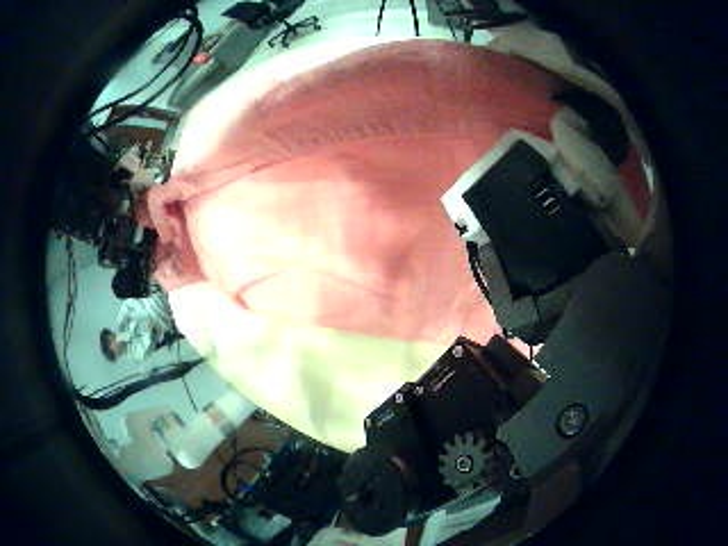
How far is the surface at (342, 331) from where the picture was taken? 19.7cm
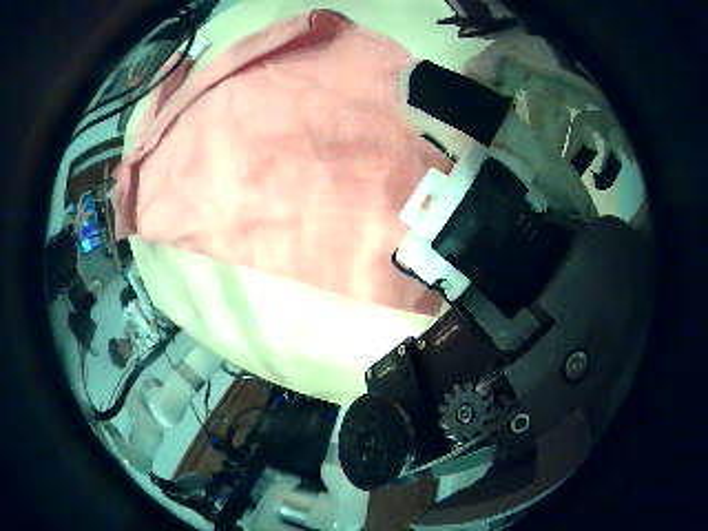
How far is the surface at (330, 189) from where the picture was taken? 10.8cm
